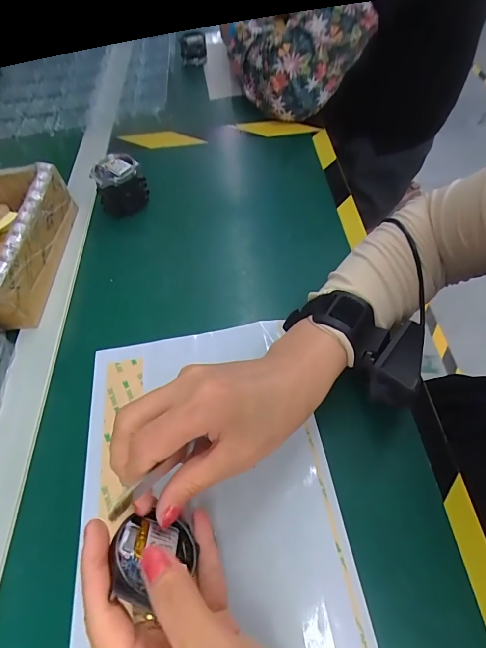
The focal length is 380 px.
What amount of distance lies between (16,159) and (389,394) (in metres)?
0.619

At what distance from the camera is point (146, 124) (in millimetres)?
548

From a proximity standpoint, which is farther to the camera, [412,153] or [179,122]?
[412,153]

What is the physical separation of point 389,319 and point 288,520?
16.7cm

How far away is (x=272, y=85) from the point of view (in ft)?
1.616

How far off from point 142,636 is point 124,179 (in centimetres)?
38.7

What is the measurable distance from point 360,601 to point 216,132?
54.0 centimetres

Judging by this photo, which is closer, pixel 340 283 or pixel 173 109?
pixel 340 283

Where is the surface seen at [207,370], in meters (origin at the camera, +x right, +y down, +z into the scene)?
(-0.019, 0.026, 0.207)

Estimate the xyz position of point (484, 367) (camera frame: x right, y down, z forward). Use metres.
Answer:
(0.771, 0.139, 1.201)

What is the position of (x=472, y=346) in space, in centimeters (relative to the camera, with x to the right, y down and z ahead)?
(71.6, 7.1, 117.6)

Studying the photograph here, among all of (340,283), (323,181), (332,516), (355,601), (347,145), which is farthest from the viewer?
(347,145)

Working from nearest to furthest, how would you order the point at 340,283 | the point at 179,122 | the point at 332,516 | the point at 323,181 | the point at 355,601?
1. the point at 355,601
2. the point at 332,516
3. the point at 340,283
4. the point at 323,181
5. the point at 179,122

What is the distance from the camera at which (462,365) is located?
1.198 m

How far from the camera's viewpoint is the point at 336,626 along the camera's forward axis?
0.796 ft

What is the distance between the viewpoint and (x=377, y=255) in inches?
11.54

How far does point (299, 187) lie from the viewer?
487mm

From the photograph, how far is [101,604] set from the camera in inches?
6.62

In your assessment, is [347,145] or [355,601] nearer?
[355,601]

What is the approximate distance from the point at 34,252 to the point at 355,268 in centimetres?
28.8

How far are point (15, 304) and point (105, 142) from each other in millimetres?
320

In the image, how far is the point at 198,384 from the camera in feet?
0.650

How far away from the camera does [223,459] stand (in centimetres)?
20.5
